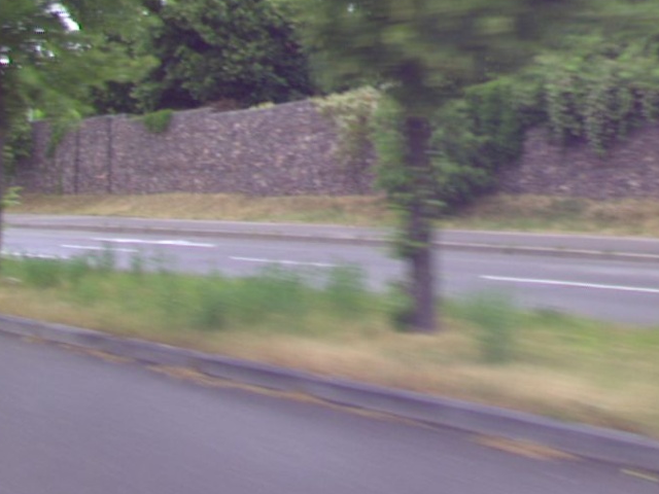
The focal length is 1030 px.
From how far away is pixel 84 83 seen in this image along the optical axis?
45.9 feet

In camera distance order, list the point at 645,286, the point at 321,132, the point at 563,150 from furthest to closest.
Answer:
the point at 321,132, the point at 563,150, the point at 645,286

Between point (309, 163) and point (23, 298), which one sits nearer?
point (23, 298)

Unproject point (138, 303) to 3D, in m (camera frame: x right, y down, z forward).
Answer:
(-1.81, 0.51, 10.64)

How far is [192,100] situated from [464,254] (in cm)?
2095

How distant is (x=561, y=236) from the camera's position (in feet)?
71.0

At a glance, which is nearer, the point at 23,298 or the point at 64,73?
the point at 23,298

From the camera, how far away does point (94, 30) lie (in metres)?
14.4

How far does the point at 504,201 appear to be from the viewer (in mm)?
25667

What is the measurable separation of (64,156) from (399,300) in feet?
112

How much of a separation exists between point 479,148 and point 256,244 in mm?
6438

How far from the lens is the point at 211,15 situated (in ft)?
120

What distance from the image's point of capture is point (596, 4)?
276 inches

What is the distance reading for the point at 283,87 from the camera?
3754 centimetres

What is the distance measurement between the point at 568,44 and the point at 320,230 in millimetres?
19215

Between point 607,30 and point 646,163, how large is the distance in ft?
54.2

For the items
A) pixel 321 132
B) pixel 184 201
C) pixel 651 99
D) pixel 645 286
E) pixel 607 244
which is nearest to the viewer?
pixel 645 286

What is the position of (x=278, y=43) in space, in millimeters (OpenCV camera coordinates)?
(-1798, -7197, 37828)

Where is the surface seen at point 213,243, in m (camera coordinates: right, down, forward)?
(-2.52, -0.11, 24.36)

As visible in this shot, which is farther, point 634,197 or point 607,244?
point 634,197

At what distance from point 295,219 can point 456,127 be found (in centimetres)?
595

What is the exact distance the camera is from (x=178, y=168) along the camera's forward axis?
121 ft

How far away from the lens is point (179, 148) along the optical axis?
3689 cm
